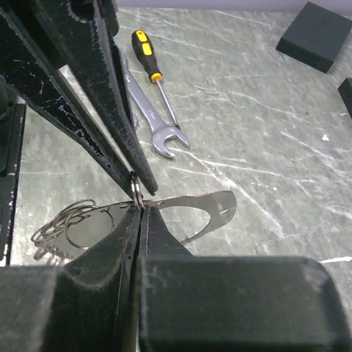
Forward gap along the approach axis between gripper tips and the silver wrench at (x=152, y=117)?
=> About 26.8 cm along the axis.
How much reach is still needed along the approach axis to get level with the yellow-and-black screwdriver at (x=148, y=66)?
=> Roughly 36.3 cm ahead of the tips.
